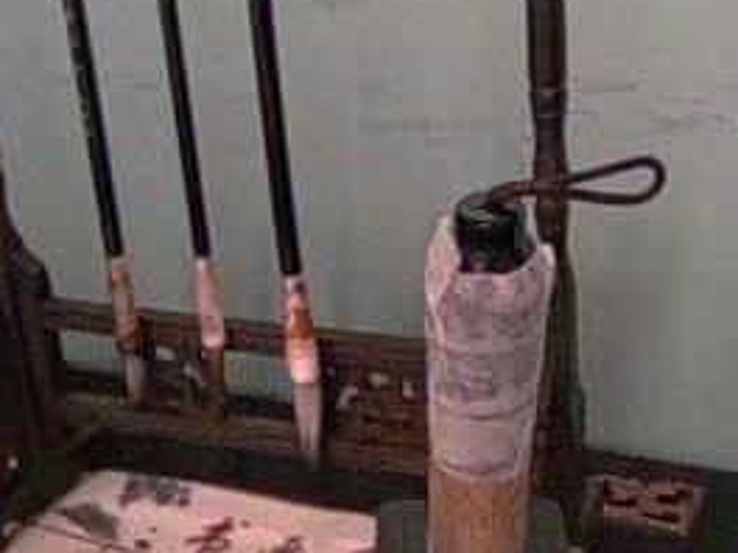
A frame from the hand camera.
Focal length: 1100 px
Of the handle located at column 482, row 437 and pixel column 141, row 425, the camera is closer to the handle located at column 482, row 437.
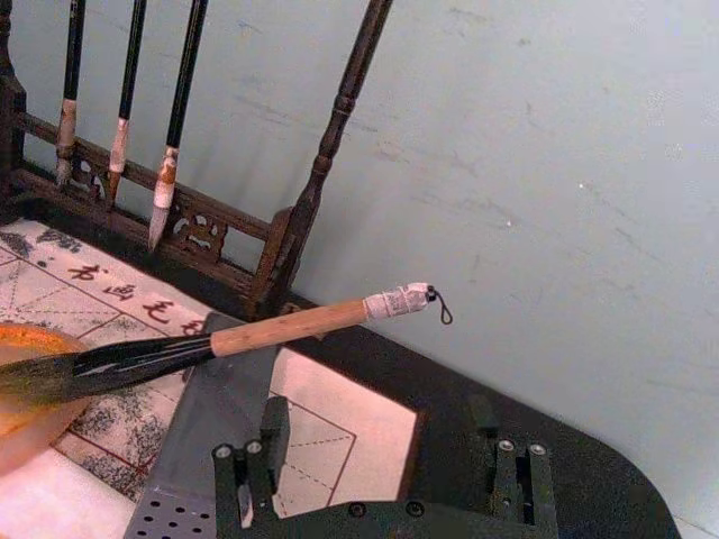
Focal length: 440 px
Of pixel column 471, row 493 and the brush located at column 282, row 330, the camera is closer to the brush located at column 282, row 330.
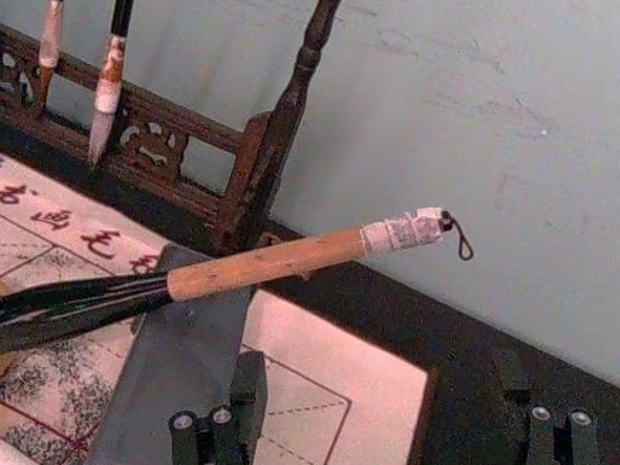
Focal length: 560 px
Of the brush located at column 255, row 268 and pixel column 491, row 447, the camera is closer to the brush located at column 255, row 268.
